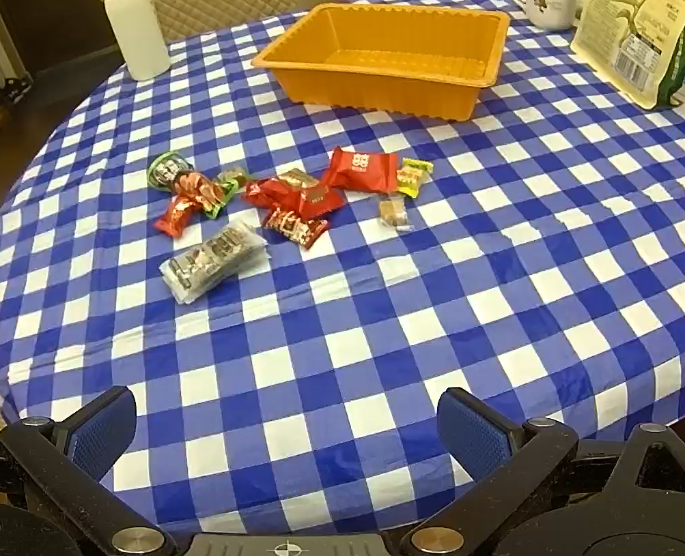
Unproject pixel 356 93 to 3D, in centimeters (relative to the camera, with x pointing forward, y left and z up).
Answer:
(54.7, -1.9, 20.7)

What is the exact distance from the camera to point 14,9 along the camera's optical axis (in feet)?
8.060

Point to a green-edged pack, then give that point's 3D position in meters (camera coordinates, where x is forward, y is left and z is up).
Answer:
(169, 171), at (0.505, 0.180, 0.112)

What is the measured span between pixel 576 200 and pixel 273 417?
1.079 feet

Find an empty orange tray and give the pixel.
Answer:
(384, 62)

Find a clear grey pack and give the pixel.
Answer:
(214, 260)

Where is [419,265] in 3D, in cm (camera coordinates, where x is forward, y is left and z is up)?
(40.0, -6.1, 1.0)

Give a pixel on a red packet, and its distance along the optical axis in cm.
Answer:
[362,169], 45.9 cm

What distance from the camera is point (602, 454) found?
0.082 meters

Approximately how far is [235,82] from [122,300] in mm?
380

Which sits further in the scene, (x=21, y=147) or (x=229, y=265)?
(x=21, y=147)

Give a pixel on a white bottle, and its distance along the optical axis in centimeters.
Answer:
(133, 24), 64.9 centimeters

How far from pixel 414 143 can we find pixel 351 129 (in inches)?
2.85

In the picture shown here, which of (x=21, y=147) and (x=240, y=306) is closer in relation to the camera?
(x=240, y=306)

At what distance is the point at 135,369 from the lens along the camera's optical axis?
0.365 metres

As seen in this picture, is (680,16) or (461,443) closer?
(461,443)

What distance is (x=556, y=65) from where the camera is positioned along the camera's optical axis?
608 millimetres

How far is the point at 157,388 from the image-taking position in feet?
1.165

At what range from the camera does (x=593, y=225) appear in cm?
40.8

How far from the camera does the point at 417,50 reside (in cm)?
64.8

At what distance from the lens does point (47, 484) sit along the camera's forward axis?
0.063 meters

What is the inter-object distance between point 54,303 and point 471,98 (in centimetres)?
46.2
